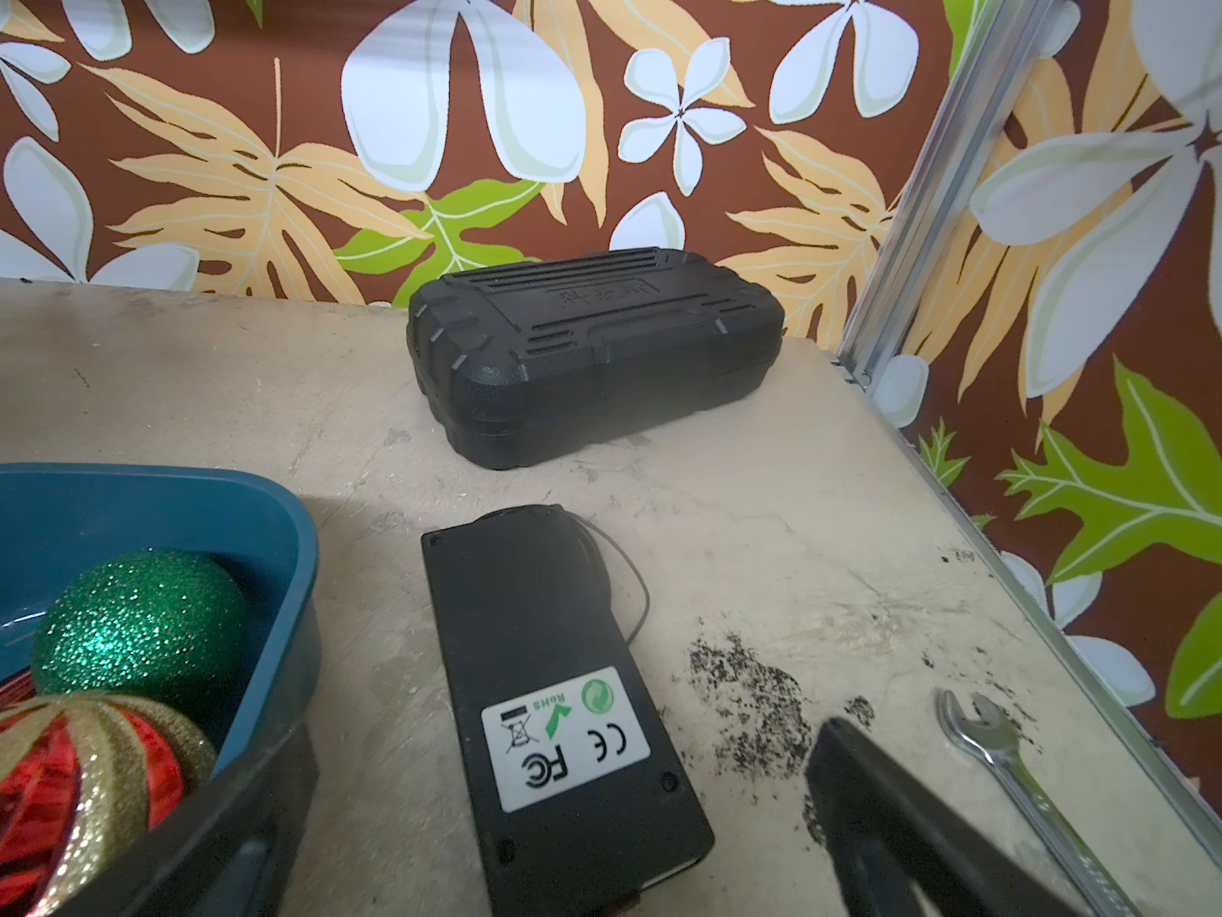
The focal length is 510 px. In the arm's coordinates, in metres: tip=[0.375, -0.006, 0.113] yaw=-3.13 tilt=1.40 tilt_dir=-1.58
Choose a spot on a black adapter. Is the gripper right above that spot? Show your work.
Black adapter: pixel (544, 635)
Going straight down, the gripper lands at: (540, 898)
Error right in the image ≈ -0.001 m
Error up in the image ≈ 0.075 m
Image right, in the arm's axes = (cos(yaw), sin(yaw)) = (cos(-3.13), sin(-3.13)) = (-1.000, -0.012)
Image up, in the arm's axes = (-sin(yaw), cos(yaw)) = (0.012, -1.000)
Move = error right · image right + error up · image up = -0.001 · (-1.000, -0.012) + 0.075 · (0.012, -1.000) = (0.002, -0.075) m
New position = tip + move = (0.375, -0.006) + (0.002, -0.075) = (0.377, -0.081) m
Distance to move = √(0.002² + (-0.075)²) = 0.075 m
Lined up (within 0.02 m)? 0.075 ≥ 0.02, so no
